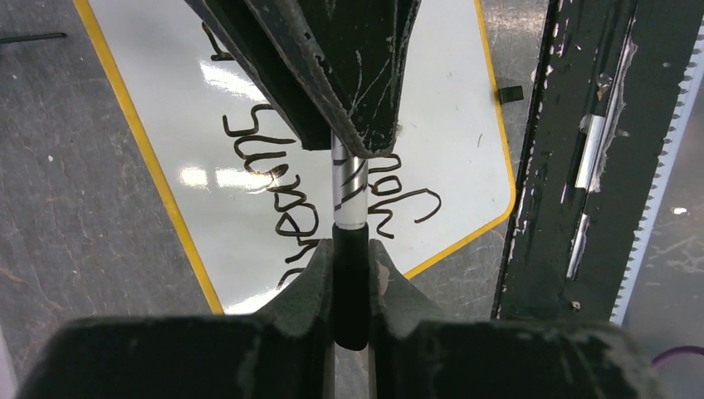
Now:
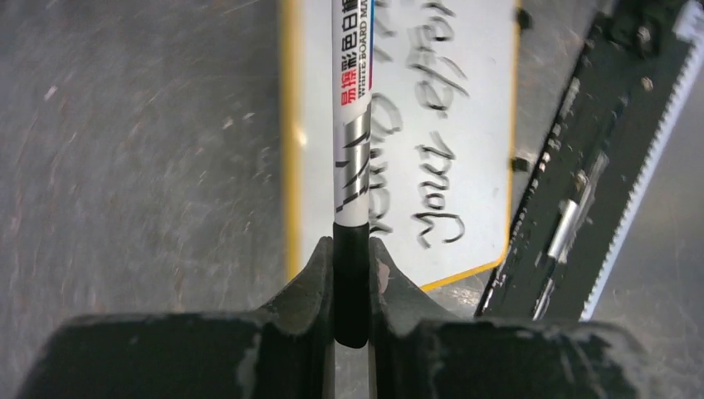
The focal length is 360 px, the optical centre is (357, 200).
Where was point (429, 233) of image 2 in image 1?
[389, 223]
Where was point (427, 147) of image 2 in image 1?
hidden
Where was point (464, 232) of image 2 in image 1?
[441, 203]
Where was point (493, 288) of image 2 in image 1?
[515, 237]
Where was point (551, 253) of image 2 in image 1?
[579, 184]
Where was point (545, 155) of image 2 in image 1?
[548, 68]
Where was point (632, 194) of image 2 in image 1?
[683, 83]
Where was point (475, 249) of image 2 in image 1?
[464, 215]
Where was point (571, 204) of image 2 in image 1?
[595, 119]
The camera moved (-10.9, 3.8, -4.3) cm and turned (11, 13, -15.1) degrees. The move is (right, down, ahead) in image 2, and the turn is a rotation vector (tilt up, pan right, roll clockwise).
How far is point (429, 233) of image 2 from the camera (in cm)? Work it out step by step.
Match in image 1: (389, 223)
Lens distortion: small
Corrected for the turn = (389, 223) rotated by (-11, -13, 15.1) degrees = (290, 291)
Disparity in x = 290 - 429 = -139 px
Pixels from centre = 290 - 357 = -67 px
Depth = (focal length * move right - pixels from centre * move ahead) / disparity = (360 * (-10.9) - (-67) * (-4.3)) / (-139) = (-3924 - 288.1) / (-139) = -4212.1 / (-139) = 30.3 cm
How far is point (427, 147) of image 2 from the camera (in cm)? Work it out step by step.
Match in image 1: hidden, so can't triangulate
Depth by eye: about 29.5 cm
